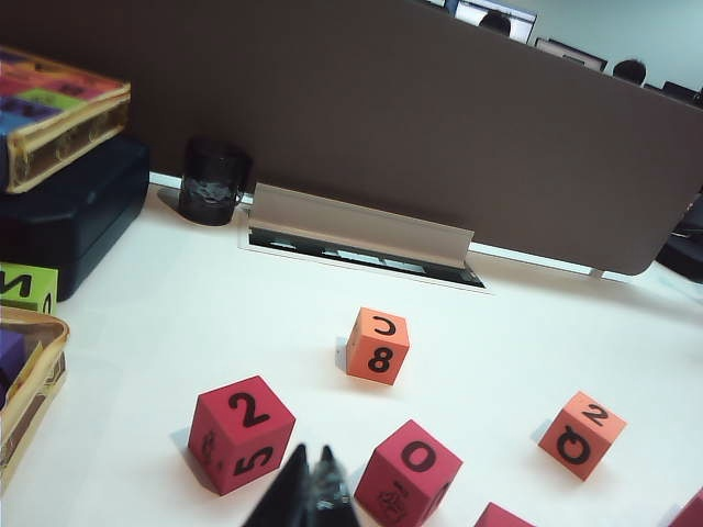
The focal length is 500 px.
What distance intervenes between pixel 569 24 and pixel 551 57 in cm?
340.6

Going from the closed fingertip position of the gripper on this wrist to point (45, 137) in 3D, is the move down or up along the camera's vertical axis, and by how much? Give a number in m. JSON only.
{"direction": "up", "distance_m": 0.153}

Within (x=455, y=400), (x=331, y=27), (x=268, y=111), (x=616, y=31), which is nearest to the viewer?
(x=455, y=400)

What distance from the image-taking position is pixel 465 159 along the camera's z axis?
0.806 meters

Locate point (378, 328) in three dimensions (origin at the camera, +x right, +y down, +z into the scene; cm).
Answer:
(1.7, 6.4, 49.7)

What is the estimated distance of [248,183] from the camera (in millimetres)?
769

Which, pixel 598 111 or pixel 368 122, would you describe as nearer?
pixel 368 122

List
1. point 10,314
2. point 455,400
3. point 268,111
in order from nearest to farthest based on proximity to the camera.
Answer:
point 10,314, point 455,400, point 268,111

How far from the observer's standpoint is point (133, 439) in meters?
0.363

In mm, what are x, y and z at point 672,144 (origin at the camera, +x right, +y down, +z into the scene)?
(533, -206, 857)

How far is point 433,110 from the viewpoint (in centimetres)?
75.2

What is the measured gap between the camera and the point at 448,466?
36.5cm

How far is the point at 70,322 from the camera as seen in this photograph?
44.7 centimetres

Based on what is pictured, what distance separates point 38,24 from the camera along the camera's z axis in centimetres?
60.9

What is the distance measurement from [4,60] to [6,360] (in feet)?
1.363

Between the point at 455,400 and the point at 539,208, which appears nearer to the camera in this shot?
the point at 455,400

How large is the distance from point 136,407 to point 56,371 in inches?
2.52

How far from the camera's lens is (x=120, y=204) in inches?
21.79

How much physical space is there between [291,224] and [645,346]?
583mm

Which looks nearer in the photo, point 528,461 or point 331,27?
point 528,461

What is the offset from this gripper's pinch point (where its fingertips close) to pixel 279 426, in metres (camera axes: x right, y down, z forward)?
(-0.048, 0.075, 0.254)

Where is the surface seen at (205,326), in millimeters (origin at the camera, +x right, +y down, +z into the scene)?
(-155, 62, 498)

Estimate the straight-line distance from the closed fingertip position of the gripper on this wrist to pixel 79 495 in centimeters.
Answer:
29.9

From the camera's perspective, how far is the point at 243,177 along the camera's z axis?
2.394 feet

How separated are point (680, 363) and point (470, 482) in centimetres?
52.4

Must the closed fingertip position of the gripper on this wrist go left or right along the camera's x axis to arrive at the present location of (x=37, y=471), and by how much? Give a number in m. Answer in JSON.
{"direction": "left", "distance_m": 0.199}

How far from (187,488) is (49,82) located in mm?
464
